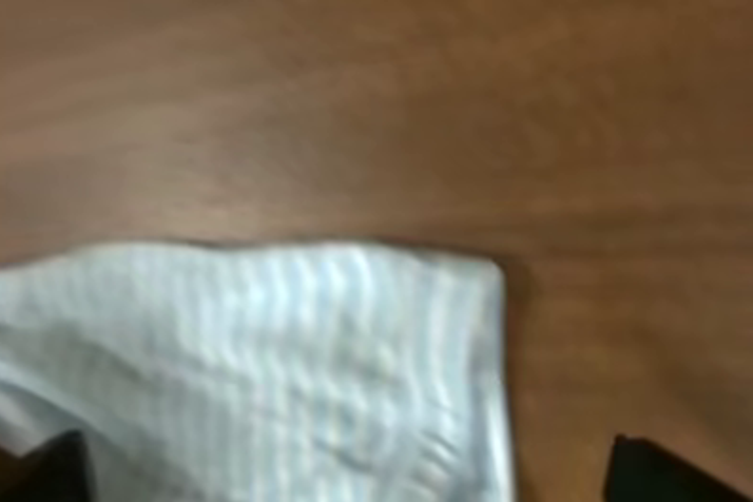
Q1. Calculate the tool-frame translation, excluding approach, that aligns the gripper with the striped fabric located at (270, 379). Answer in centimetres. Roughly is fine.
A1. Left 3 centimeters and down 6 centimeters.

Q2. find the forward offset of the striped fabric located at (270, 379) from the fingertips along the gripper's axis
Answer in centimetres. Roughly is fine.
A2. 10 centimeters.

